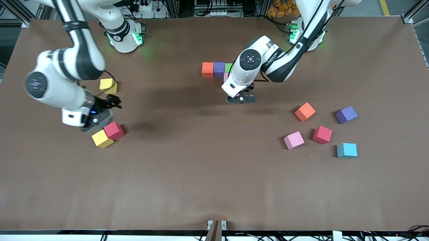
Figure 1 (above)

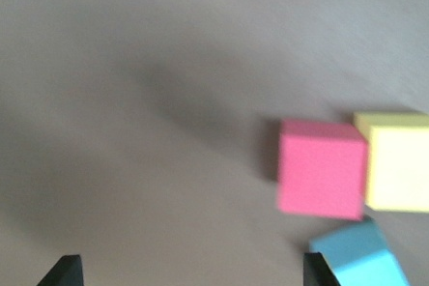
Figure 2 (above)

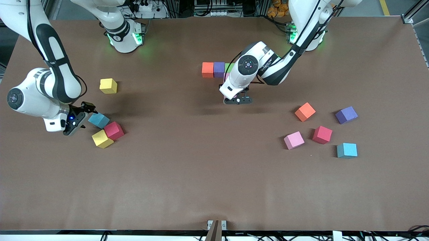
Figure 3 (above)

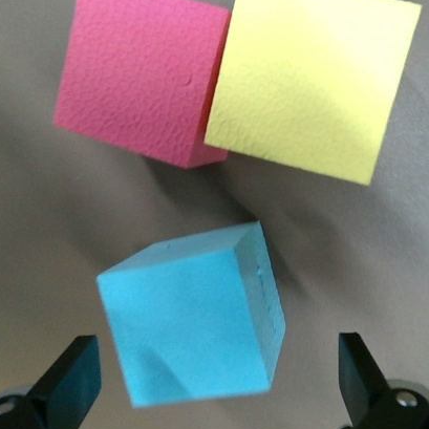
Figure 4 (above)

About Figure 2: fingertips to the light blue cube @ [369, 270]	18.0 cm
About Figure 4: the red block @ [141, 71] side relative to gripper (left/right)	left
